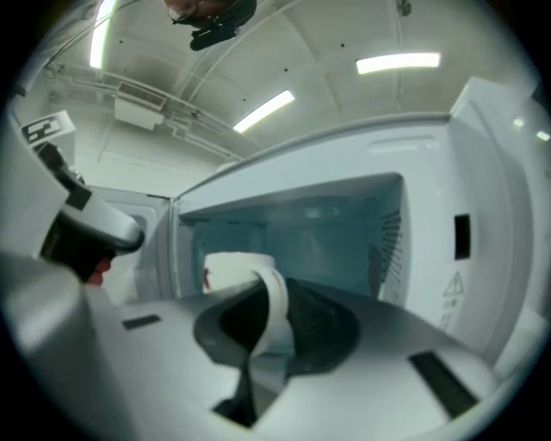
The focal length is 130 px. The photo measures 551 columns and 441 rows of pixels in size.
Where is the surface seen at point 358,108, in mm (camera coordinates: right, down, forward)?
(1925, -2639, 2254)

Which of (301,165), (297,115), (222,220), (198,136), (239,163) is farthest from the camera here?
(297,115)

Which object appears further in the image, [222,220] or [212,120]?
[212,120]

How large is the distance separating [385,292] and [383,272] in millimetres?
21

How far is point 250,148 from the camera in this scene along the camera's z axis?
3679 millimetres

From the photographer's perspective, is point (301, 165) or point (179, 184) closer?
point (301, 165)

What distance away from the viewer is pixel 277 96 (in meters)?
1.455

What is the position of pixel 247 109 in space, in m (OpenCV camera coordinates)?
(-0.730, -2.561, 2.506)

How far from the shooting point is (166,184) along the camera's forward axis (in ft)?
7.157

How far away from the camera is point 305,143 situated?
7.7cm

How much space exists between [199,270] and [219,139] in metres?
3.651

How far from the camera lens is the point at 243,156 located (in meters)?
3.448

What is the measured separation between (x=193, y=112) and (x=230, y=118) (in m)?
1.419

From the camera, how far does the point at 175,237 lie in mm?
183

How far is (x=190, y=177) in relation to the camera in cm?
260.3

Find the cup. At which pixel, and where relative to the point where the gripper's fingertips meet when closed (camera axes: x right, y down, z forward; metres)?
[234,270], offset (-0.030, -0.008, -0.003)

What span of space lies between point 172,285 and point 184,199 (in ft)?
0.485

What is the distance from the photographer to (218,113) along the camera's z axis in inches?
97.98
